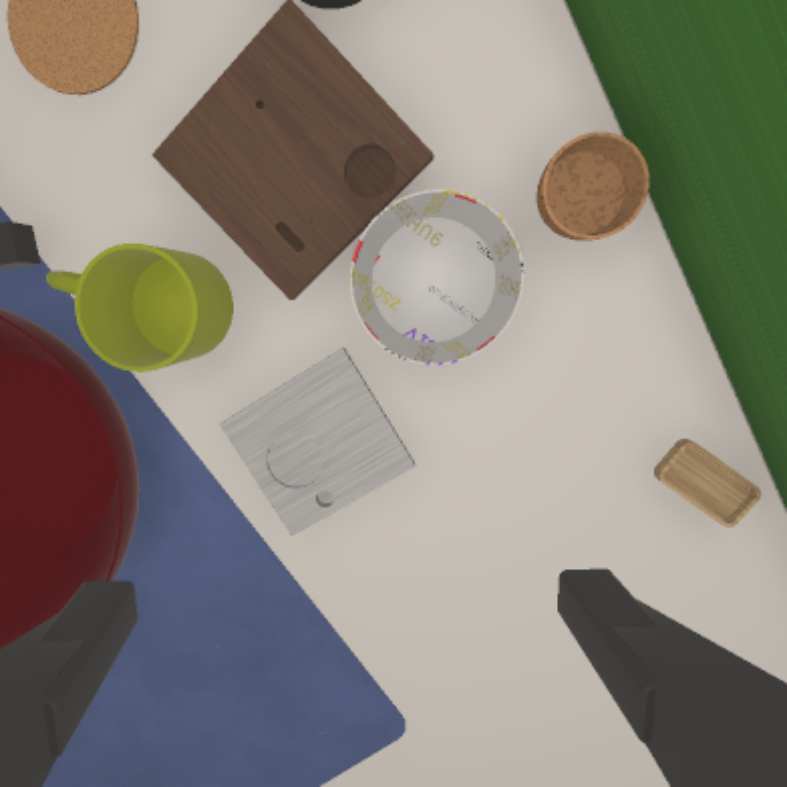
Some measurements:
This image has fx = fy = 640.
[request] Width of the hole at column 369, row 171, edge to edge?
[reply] roughly 3.5 centimeters
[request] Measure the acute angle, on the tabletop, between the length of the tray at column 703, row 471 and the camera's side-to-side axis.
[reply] roughly 36 deg
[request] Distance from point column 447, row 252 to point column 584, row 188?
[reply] roughly 9.9 centimeters
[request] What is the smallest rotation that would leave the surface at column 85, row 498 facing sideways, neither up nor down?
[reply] roughly 90 deg
